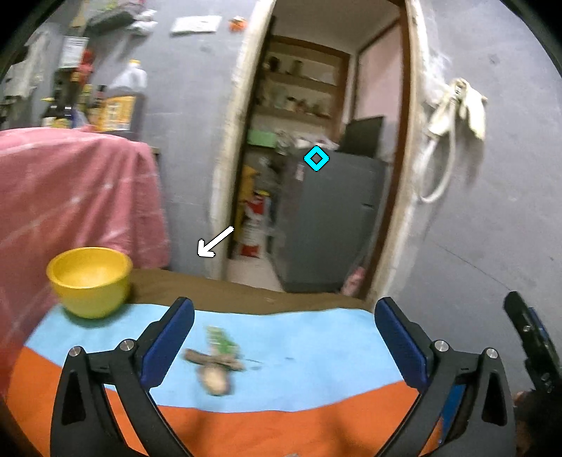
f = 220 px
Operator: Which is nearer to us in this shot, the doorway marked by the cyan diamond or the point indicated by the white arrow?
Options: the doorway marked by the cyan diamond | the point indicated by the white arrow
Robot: the point indicated by the white arrow
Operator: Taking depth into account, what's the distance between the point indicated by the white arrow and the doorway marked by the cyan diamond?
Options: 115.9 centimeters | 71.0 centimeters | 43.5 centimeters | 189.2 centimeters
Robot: 71.0 centimeters
